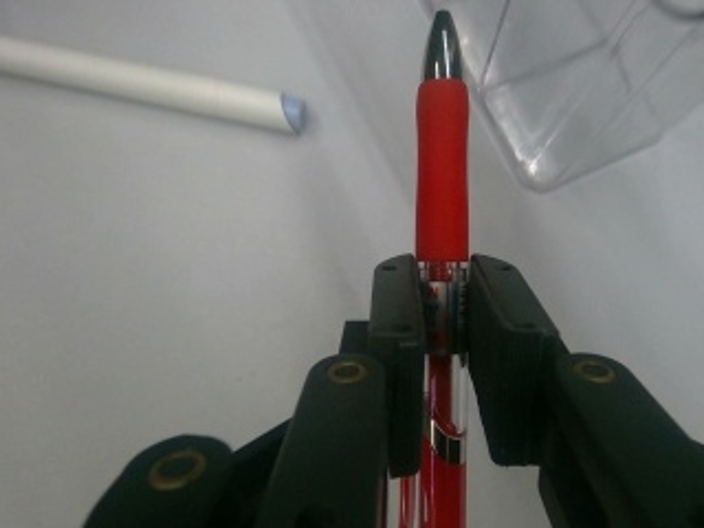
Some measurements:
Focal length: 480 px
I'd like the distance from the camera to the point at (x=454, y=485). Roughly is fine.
9 centimetres
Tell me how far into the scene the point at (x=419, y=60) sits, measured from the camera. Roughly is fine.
18 centimetres
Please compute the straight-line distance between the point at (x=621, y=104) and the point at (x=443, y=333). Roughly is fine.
9 centimetres
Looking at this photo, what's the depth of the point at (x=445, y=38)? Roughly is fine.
9 centimetres
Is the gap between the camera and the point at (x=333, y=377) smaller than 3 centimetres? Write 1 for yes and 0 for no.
0
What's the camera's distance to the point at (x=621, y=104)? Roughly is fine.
13 centimetres
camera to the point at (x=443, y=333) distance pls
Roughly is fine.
9 centimetres
